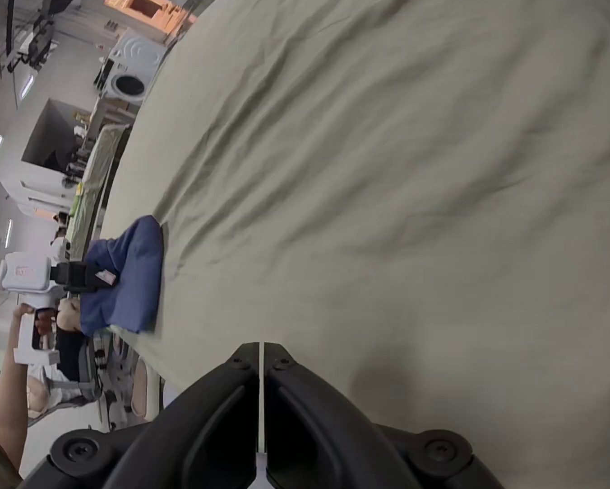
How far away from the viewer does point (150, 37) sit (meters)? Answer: 1.836 meters
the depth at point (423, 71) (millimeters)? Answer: 137 millimeters
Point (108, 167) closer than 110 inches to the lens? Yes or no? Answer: yes
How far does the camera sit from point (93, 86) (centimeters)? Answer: 414.9 centimeters
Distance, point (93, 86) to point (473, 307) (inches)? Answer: 308.8 inches
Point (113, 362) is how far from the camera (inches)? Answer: 62.6 inches
